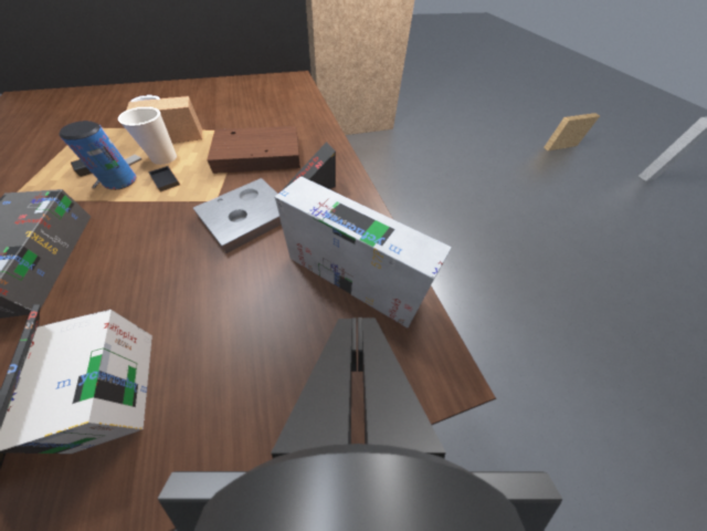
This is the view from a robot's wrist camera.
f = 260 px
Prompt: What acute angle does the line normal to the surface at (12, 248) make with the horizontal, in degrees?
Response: 89

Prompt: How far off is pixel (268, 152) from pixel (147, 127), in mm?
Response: 253

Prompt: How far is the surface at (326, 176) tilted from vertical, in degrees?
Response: 0

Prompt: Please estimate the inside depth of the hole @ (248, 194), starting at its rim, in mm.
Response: 10

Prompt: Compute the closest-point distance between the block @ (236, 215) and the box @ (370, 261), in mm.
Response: 70

